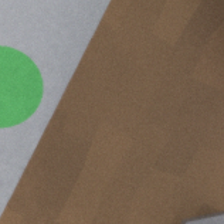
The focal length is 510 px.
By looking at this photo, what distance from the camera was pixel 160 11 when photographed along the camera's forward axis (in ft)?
0.575

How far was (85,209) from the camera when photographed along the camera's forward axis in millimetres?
168

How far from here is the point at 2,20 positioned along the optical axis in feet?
0.582

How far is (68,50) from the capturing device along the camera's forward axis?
0.575 ft
